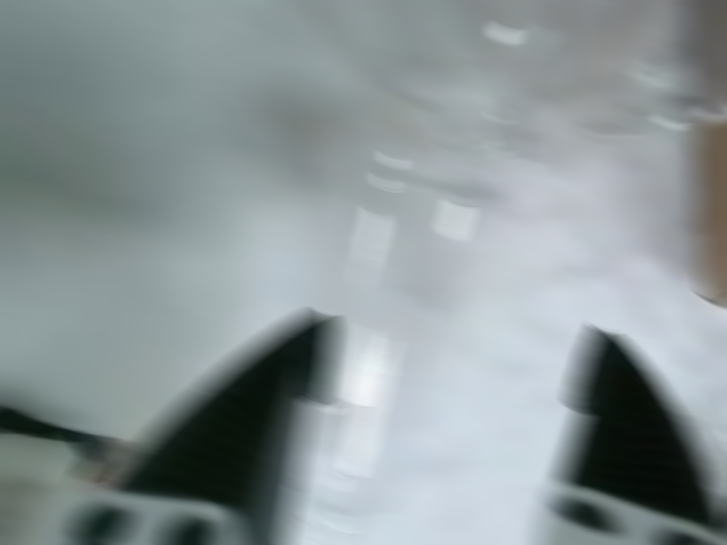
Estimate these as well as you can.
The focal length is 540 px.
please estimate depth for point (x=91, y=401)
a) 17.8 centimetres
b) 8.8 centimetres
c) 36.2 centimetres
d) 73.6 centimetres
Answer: a
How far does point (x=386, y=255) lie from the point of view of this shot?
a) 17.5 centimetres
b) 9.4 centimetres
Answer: a
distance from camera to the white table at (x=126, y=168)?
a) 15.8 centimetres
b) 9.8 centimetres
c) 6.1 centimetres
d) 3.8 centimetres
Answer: a
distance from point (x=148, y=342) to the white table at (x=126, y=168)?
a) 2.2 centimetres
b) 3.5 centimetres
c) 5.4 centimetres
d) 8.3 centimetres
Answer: c
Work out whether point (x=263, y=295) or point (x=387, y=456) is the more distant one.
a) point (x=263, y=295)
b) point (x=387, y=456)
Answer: b
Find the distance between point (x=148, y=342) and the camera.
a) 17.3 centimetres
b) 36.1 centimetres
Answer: a
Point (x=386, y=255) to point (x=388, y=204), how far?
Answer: 1.6 centimetres
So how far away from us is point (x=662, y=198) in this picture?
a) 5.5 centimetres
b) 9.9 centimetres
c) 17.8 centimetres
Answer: c
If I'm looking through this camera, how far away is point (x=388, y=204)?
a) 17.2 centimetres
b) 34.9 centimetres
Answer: a
